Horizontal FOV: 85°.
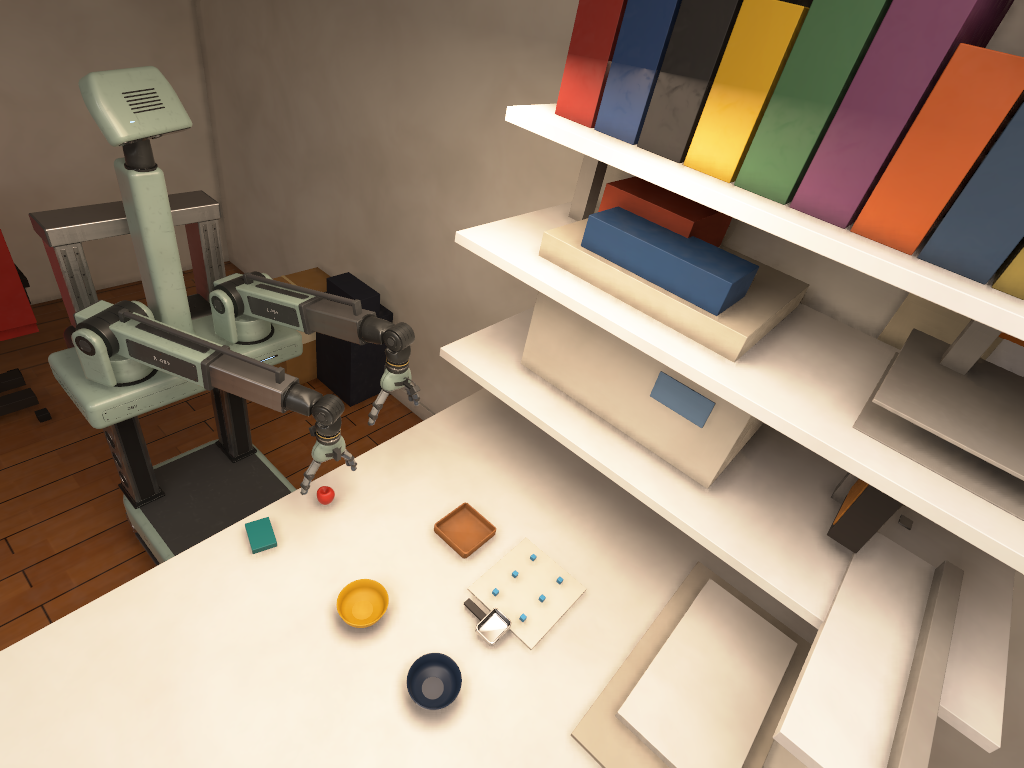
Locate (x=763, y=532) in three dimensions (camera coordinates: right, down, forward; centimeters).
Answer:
(59.8, 35.3, 133.0)

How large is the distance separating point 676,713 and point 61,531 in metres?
2.256

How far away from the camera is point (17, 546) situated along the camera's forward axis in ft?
6.709

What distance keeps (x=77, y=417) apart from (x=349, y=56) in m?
2.016

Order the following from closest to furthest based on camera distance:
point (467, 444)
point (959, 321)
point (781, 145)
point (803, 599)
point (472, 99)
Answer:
point (781, 145)
point (803, 599)
point (959, 321)
point (467, 444)
point (472, 99)

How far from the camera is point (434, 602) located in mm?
1406

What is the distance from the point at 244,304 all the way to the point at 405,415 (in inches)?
56.61

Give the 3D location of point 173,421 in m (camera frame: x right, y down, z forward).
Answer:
(-1.599, 0.177, 2.642)

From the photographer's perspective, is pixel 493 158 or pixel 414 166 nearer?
pixel 493 158

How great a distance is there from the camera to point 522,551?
1.565 m

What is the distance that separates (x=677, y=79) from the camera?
1.036 metres

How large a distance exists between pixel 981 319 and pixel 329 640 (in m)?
1.380

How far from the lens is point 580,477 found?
1844 mm

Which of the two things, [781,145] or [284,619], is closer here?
[781,145]

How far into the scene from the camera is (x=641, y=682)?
4.297 ft

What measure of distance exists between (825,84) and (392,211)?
1.951 m

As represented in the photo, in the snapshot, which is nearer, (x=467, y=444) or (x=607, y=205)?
(x=607, y=205)

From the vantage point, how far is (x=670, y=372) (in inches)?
53.06

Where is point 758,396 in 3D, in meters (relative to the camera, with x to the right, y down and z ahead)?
(0.487, 0.025, 1.105)

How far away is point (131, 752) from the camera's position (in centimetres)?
105.7

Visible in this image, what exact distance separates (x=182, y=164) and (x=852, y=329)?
3.576 m

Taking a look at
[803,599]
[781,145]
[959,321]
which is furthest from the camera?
[959,321]

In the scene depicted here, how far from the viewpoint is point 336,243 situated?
9.540 feet
